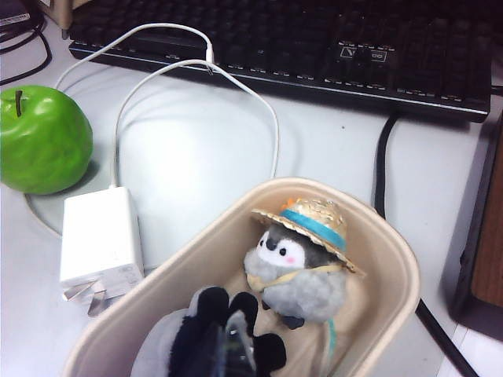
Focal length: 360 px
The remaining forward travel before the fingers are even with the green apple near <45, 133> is 16.5 cm.
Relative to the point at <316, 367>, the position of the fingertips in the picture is higher.
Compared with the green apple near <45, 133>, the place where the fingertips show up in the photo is lower.
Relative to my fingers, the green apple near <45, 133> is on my left.
